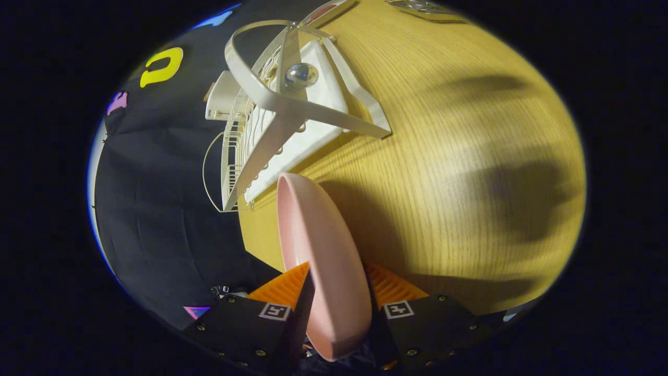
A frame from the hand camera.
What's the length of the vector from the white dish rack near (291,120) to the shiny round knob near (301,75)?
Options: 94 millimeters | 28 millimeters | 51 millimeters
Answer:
28 millimeters
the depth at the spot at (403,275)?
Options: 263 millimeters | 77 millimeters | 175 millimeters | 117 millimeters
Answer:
117 millimeters
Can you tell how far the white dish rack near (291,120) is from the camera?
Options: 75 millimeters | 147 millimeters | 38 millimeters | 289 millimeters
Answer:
75 millimeters
